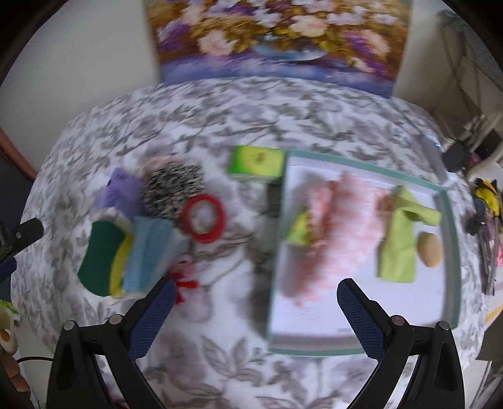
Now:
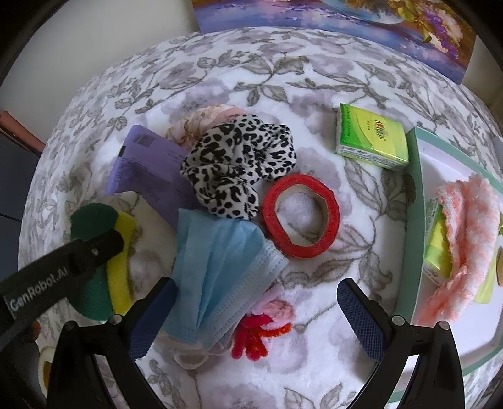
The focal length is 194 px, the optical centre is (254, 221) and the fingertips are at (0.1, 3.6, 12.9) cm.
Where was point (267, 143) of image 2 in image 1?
[185, 178]
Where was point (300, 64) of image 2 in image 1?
[224, 116]
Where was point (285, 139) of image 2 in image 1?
[195, 174]
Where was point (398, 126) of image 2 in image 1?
[280, 152]
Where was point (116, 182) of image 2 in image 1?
[105, 202]
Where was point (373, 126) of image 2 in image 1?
[256, 157]
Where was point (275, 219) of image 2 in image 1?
[188, 220]
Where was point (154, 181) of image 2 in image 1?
[126, 201]
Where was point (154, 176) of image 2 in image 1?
[127, 198]
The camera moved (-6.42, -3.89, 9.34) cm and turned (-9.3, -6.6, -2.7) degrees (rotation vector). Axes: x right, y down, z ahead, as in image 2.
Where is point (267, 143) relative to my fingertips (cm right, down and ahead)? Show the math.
Match in image 1: (185, 178)
Lens distortion: too large to triangulate
Depth ≈ 12.5 cm
Right of the camera ≈ 0.9 cm
Down from the camera ≈ -5.4 cm
Offset = (right, down, depth) - fingertips = (0.9, -5.4, 12.5) - (0.1, 3.6, 12.9) = (0.8, -9.0, -0.4) cm
Is that point where the fingertips would close? no
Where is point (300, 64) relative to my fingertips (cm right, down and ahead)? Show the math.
Match in image 1: (224, 116)
Lens distortion: too large to triangulate
Depth ≈ 16.7 cm
Right of the camera ≈ 5.4 cm
Down from the camera ≈ -18.4 cm
Offset = (right, down, depth) - fingertips = (5.4, -18.4, 16.7) - (0.1, 3.6, 12.9) = (5.3, -22.0, 3.8) cm
Is that point where the fingertips would close? no
